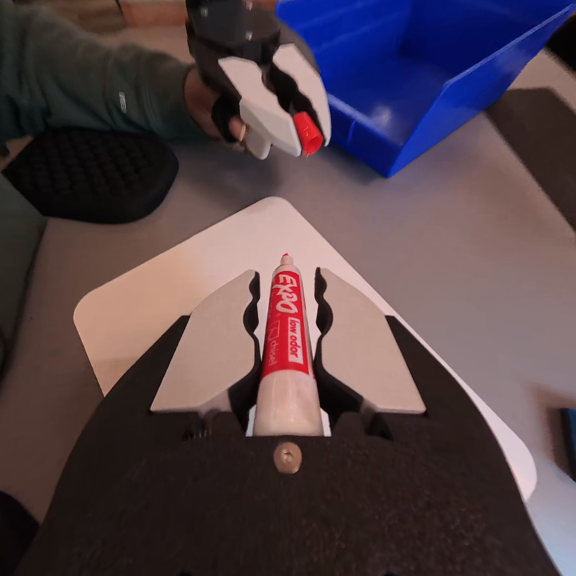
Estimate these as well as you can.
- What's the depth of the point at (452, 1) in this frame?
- 13.5 inches
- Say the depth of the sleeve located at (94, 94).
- 10.6 inches
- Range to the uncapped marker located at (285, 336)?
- 3.2 inches
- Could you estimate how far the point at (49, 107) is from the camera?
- 11.1 inches
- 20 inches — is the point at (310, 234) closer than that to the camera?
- yes
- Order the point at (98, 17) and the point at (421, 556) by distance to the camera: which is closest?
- the point at (421, 556)
